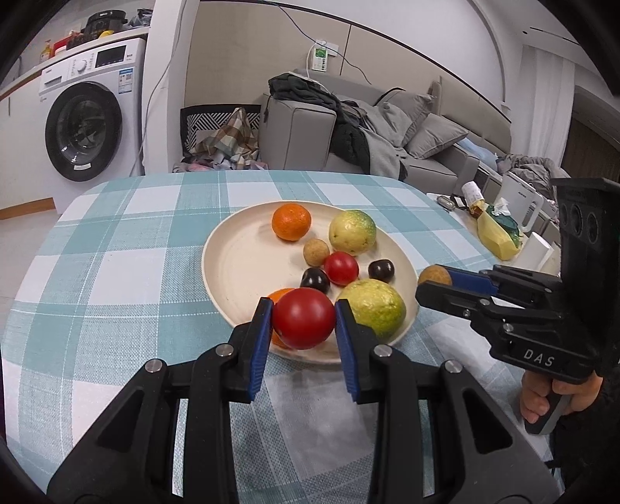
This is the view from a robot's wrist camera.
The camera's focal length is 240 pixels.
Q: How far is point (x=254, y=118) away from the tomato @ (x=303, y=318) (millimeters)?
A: 1561 millimeters
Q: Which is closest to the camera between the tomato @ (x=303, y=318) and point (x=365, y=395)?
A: point (x=365, y=395)
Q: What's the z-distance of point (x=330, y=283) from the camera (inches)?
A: 8 inches
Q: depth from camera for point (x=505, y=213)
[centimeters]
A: 55 centimeters
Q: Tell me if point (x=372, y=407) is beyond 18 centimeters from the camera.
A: nope
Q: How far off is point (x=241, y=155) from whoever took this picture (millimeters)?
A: 1298 millimeters
